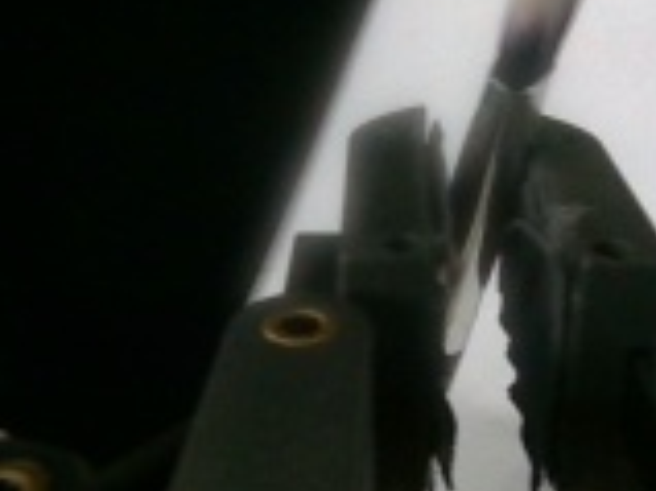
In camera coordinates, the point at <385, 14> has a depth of 53.9 centimeters.
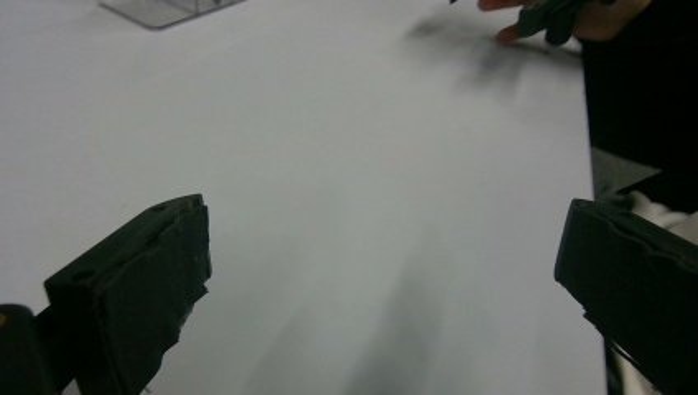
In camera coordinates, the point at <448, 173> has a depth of 21.4 centimeters.
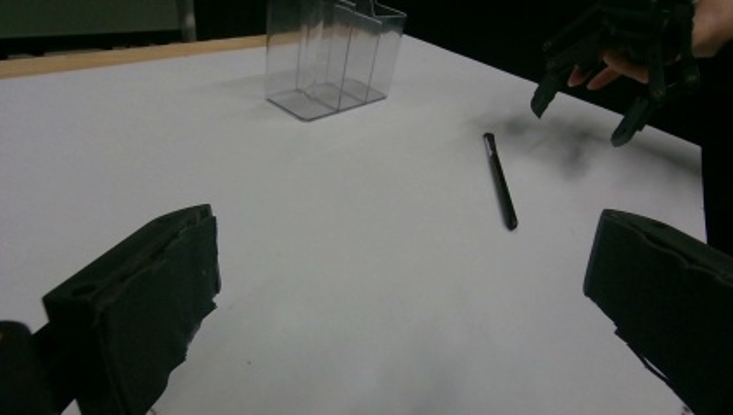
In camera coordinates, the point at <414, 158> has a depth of 31.4 centimeters.
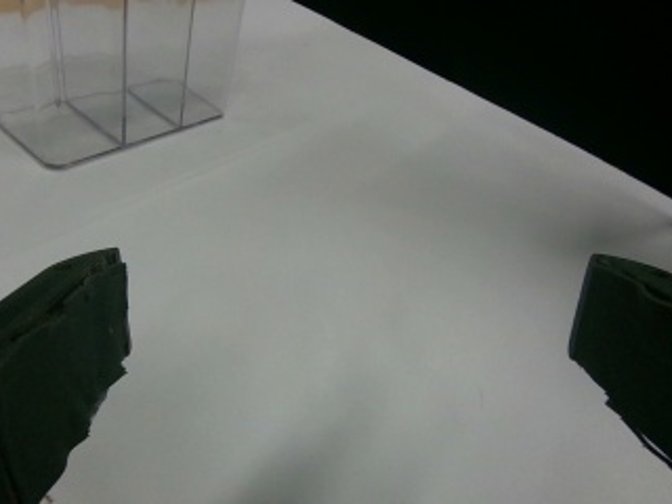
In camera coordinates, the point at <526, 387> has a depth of 21.9 centimeters.
